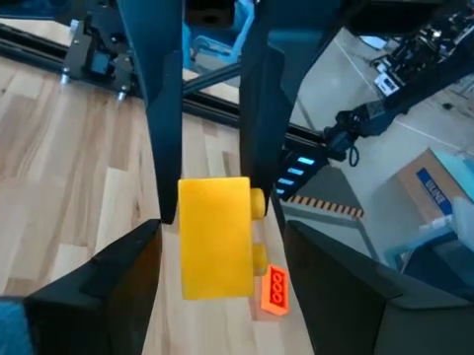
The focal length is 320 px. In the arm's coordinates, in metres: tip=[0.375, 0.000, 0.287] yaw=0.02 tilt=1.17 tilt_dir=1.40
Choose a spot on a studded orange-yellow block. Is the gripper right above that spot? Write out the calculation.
Studded orange-yellow block: at (218, 210)
Going straight down, the gripper lands at: (229, 236)
Gap right in the image ~ -0.011 m
Gap up in the image ~ -0.004 m
Image right, in the arm's axes = (cos(yaw), sin(yaw)) = (cos(0.02), sin(0.02)) = (1.000, 0.020)
Image up, in the arm's axes = (-sin(yaw), cos(yaw)) = (-0.020, 1.000)
Move = gap right * image right + gap up * image up = -0.011 * (1.000, 0.020) + (-0.004) * (-0.020, 1.000) = (-0.011, -0.004) m
Target = tip + move = (0.375, 0.000) + (-0.011, -0.004) = (0.364, -0.004) m
Length of the move = sqrt((-0.011)**2 + (-0.004)**2) = 0.012 m
Lined up (within 0.02 m)? 0.012 < 0.02, so yes
